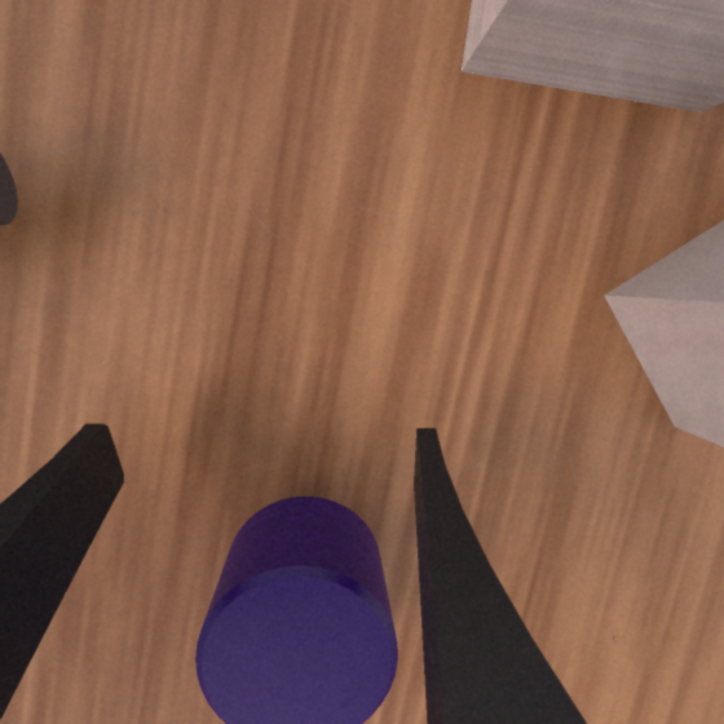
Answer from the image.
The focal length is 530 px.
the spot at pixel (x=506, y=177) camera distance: 12 centimetres
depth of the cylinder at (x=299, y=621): 10 centimetres
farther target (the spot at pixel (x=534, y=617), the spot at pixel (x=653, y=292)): The spot at pixel (x=534, y=617)
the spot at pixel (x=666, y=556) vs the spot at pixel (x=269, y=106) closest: The spot at pixel (x=269, y=106)
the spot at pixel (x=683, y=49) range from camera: 10 centimetres
